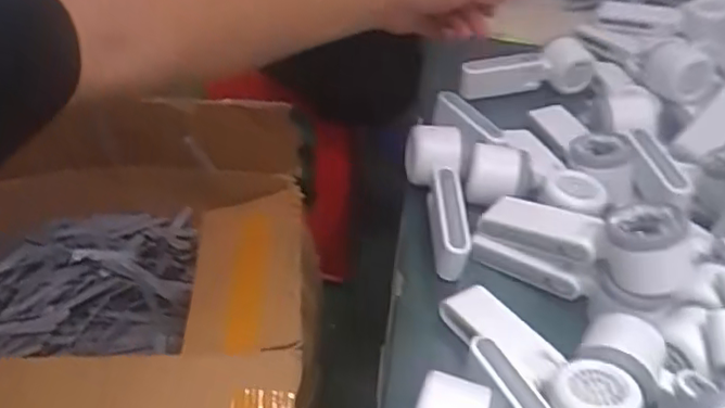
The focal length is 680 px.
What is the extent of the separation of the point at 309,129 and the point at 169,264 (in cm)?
33.8

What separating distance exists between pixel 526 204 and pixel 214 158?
50.5 cm

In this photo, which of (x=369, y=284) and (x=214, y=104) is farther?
(x=369, y=284)

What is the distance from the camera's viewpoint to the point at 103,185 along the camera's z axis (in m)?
1.014

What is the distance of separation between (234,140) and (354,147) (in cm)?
28.7

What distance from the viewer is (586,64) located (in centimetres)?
76.3

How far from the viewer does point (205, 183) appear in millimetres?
987

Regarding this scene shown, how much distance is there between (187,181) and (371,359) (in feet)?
1.791

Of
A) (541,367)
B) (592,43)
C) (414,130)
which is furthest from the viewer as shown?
(592,43)

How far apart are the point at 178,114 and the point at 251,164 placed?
13.0cm

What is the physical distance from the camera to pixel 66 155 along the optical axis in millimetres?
951

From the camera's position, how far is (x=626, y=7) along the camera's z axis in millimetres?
852

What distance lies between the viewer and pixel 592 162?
627mm

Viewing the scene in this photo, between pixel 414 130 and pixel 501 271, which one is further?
pixel 414 130

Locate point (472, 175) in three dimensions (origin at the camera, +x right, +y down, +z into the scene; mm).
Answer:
(103, -27, 636)

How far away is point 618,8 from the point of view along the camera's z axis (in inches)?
33.40

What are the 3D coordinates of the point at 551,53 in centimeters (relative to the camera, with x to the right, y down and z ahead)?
(21.1, -16.7, 75.4)

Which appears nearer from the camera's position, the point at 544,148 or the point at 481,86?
the point at 544,148

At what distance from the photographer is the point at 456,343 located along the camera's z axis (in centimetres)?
53.0

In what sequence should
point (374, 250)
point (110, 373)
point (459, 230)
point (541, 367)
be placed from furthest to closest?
point (374, 250)
point (110, 373)
point (459, 230)
point (541, 367)

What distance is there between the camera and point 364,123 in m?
1.103

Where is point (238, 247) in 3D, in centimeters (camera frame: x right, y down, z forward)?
(-16.5, 5.8, 90.2)

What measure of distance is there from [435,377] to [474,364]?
4.2 centimetres
